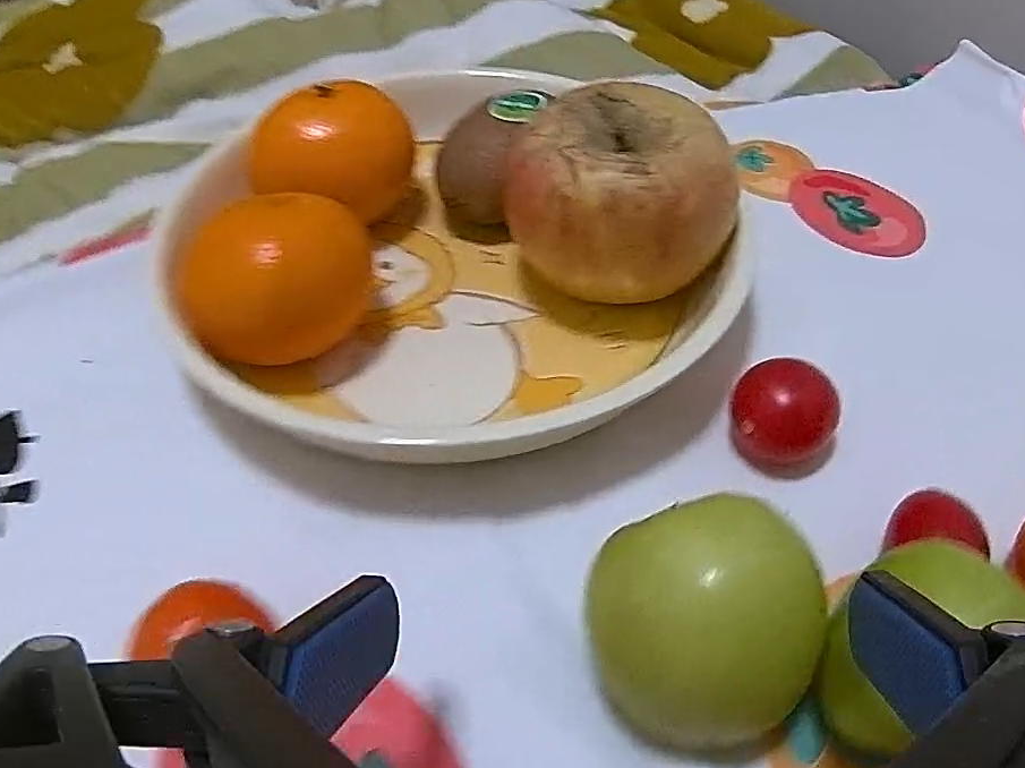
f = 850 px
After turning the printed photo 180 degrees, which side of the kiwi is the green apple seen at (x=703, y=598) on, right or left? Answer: left
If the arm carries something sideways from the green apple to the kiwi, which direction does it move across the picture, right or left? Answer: left
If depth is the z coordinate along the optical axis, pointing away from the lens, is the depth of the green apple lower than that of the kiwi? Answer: yes
